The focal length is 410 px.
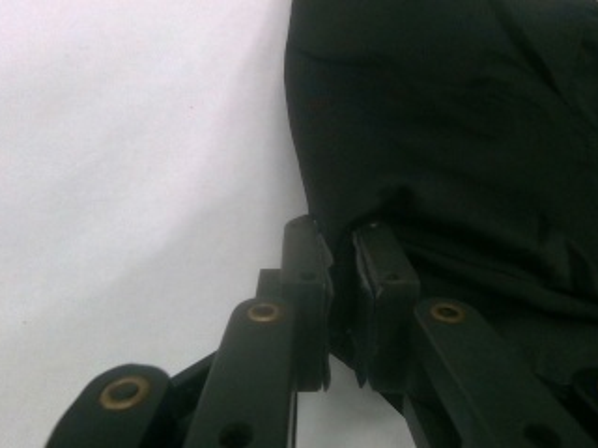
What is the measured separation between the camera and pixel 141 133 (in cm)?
13.7

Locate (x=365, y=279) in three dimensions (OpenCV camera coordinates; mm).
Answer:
(14, 12, 85)

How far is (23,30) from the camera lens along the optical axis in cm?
14.1

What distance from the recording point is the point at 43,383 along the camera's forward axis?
0.333 ft

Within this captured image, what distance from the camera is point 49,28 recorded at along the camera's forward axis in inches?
5.65

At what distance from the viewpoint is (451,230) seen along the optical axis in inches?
6.84

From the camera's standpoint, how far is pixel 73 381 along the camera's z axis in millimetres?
104

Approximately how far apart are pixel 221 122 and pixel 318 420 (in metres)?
0.104

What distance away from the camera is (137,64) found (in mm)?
148

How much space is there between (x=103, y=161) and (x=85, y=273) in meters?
0.037

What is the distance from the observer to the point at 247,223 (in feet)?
0.439

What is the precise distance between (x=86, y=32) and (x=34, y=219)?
76 mm

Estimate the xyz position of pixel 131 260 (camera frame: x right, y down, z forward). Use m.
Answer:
(-0.050, 0.011, 0.119)

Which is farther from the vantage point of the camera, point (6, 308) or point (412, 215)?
point (412, 215)

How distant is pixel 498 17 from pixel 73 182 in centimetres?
25.3

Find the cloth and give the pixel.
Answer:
[494,131]

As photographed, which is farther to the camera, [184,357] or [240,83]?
[240,83]

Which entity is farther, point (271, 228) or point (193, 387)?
point (271, 228)
